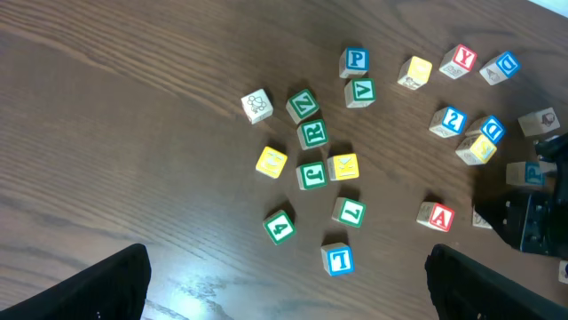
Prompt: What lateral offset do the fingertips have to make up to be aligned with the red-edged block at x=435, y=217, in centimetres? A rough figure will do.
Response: right 19 cm

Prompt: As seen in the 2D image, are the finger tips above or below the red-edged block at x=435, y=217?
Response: below

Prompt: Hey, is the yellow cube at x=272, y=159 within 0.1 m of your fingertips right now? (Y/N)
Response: N

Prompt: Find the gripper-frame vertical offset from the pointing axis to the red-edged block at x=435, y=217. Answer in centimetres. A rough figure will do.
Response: down 16 cm

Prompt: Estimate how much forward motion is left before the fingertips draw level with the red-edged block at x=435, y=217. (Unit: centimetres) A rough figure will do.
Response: 23 cm

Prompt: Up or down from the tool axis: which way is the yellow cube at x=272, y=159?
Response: down

